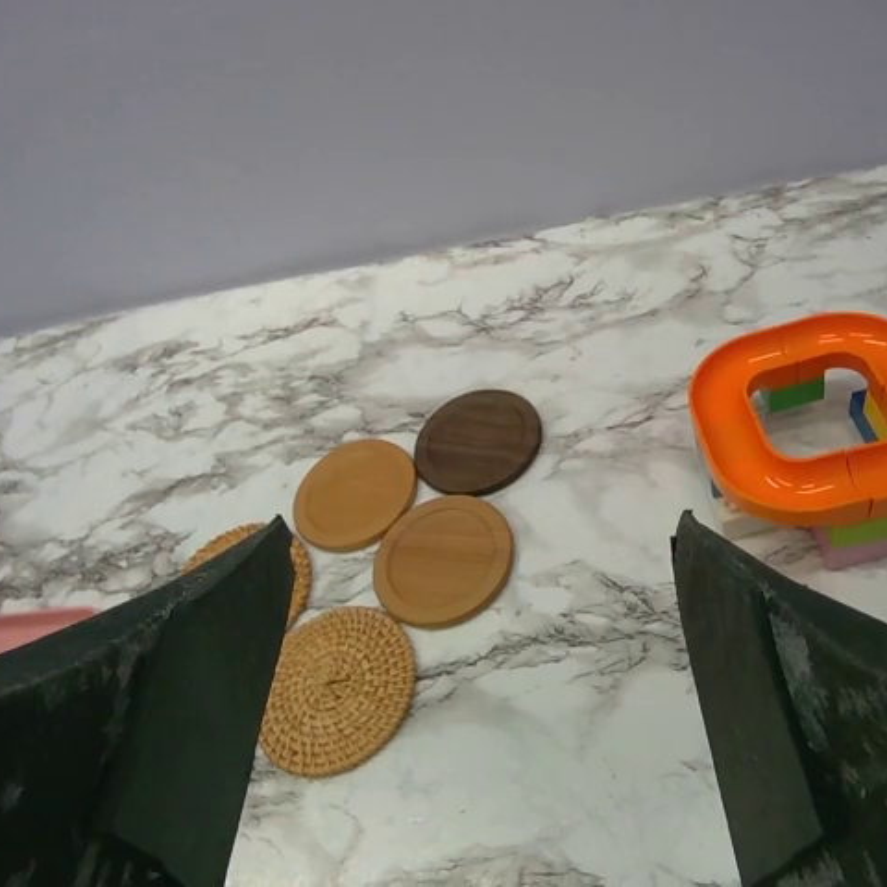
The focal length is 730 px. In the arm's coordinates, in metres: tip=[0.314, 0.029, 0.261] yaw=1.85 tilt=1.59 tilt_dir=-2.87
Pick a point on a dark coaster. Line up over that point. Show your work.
Dark coaster: at (479, 442)
Spot straight below the gripper: (642, 836)
Gap right in the image ~ -0.079 m
Gap up in the image ~ 0.247 m
Image right, in the arm's axes = (cos(yaw), sin(yaw)) = (cos(1.85), sin(1.85)) = (-0.276, 0.961)
Image up, in the arm's axes = (-sin(yaw), cos(yaw)) = (-0.961, -0.276)
Move = gap right * image right + gap up * image up = -0.079 * (-0.276, 0.961) + 0.247 * (-0.961, -0.276) = (-0.216, -0.144) m
Target = tip + move = (0.314, 0.029) + (-0.216, -0.144) = (0.098, -0.115) m
Distance to move = sqrt((-0.216)**2 + (-0.144)**2) = 0.260 m
Lined up before moving (within 0.02 m)? 0.260 >= 0.02, so no
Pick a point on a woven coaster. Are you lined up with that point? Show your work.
Woven coaster: at (340, 697)
Spot straight below the gripper: (642, 836)
Gap right in the image ~ -0.159 m
Gap up in the image ~ 0.081 m
Image right, in the arm's axes = (cos(yaw), sin(yaw)) = (cos(1.85), sin(1.85)) = (-0.276, 0.961)
Image up, in the arm's axes = (-sin(yaw), cos(yaw)) = (-0.961, -0.276)
Move = gap right * image right + gap up * image up = -0.159 * (-0.276, 0.961) + 0.081 * (-0.961, -0.276) = (-0.034, -0.175) m
Target = tip + move = (0.314, 0.029) + (-0.034, -0.175) = (0.280, -0.146) m
Distance to move = sqrt((-0.034)**2 + (-0.175)**2) = 0.178 m
Lined up (within 0.02 m)? 0.178 >= 0.02, so no
